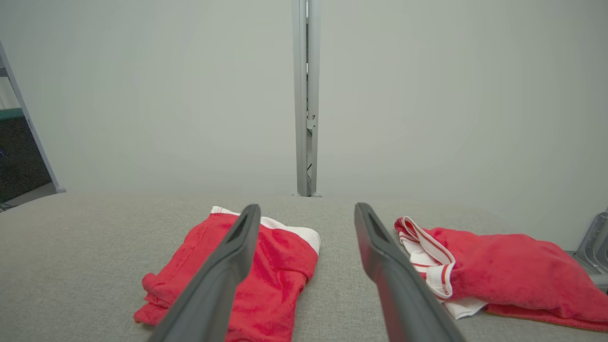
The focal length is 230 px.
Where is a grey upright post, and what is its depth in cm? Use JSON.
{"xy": [304, 95], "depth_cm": 69.8}
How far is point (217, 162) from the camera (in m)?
0.791
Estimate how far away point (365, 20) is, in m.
0.609
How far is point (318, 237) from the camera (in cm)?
32.1
